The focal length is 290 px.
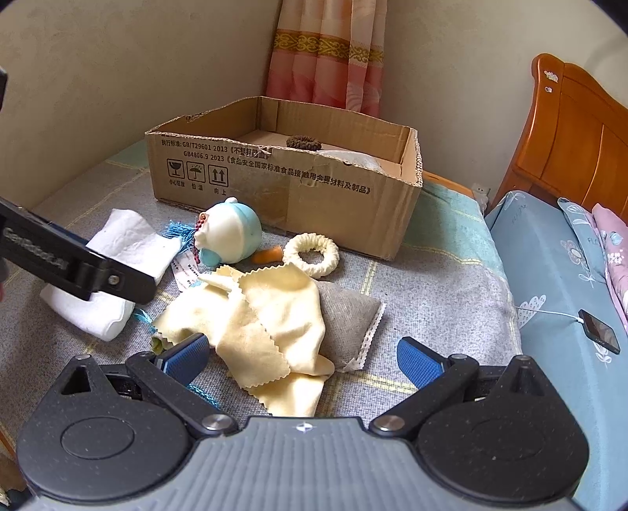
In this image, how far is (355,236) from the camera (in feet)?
0.772

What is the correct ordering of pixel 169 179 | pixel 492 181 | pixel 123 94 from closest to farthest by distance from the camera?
pixel 169 179, pixel 123 94, pixel 492 181

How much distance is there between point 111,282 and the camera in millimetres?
118

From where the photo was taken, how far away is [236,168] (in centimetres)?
22.6

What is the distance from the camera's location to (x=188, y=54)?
0.427 meters

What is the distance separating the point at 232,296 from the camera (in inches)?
5.81

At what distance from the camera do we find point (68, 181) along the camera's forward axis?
12.07 inches

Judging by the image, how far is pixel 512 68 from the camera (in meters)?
0.723

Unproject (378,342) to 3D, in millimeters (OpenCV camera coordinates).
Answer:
(49, 49, 188)

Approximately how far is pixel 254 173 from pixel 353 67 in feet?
2.301

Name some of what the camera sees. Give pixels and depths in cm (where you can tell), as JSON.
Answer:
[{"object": "grey pouch", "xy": [349, 322], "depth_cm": 17.8}, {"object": "yellow cloth", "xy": [267, 326], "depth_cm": 14.4}, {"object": "blue-white plush toy", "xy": [230, 232], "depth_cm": 19.1}, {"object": "white cloth", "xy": [118, 252], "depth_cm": 19.6}, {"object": "phone", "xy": [599, 330]}, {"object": "cardboard box", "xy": [283, 193], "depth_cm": 22.9}]

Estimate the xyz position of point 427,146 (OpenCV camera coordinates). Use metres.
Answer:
(0.517, -0.517, 1.079)

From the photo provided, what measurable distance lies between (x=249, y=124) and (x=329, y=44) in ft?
1.602

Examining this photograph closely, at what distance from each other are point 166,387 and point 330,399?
0.357 feet

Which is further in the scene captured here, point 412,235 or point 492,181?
point 492,181

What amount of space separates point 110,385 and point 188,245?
18.0 centimetres

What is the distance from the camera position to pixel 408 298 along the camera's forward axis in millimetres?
220

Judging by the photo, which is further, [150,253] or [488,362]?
[150,253]
